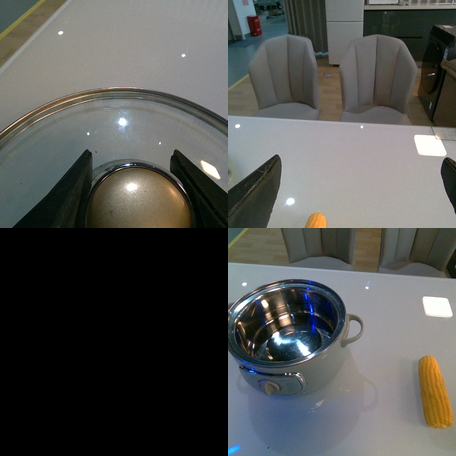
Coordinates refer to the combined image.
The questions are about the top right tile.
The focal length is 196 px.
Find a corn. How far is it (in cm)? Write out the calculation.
Location: (315, 224)
Endpoints: (306, 223), (326, 223)
Size in pixels = 326 - 306 = 20 px
Actual size ≈ 3.9 cm
Depth = focal length * actual size / size in pixels = 196 * 3.9 / 20 = 38.2 cm
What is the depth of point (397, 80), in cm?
120.3
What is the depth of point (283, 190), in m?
0.506
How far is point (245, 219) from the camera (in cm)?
7.0
